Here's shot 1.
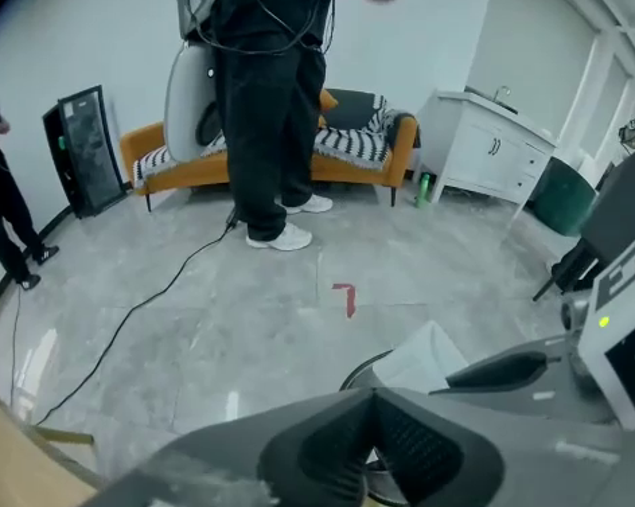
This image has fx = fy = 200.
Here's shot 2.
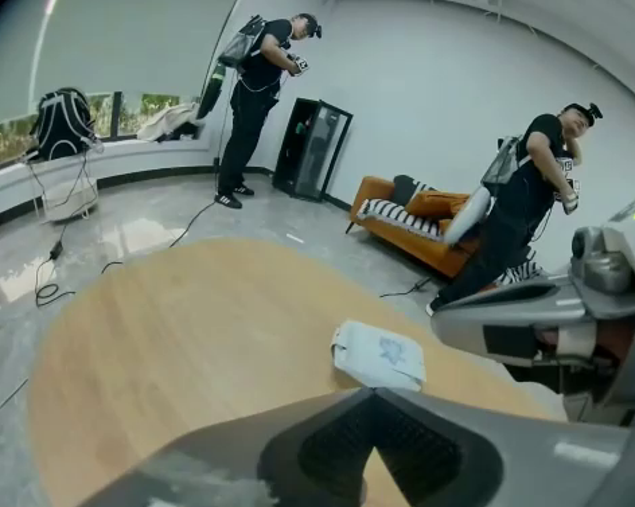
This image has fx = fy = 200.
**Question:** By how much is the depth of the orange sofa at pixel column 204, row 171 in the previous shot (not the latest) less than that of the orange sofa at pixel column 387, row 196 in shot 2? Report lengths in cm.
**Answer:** 74.4 centimetres

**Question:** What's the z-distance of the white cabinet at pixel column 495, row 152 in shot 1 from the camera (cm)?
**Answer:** Approximately 102.1 centimetres

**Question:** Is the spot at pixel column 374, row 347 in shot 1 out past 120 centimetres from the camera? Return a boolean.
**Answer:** False

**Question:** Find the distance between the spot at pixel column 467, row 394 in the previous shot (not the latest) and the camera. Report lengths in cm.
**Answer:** Approximately 8.1 centimetres

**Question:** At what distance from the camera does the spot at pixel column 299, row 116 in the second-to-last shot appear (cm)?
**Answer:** Approximately 73.6 centimetres

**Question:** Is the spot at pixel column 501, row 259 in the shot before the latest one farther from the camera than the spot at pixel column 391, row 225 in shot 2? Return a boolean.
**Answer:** False

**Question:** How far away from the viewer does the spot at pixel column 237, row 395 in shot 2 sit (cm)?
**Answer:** Approximately 16.6 centimetres

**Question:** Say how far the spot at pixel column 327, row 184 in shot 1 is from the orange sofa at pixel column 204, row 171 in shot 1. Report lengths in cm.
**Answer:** Approximately 78.6 centimetres

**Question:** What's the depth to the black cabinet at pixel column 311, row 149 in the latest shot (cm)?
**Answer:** Approximately 210.7 centimetres

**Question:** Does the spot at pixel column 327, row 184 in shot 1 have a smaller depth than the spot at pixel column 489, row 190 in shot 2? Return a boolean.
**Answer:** False

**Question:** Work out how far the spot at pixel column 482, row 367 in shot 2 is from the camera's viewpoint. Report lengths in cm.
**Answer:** Approximately 23.7 centimetres

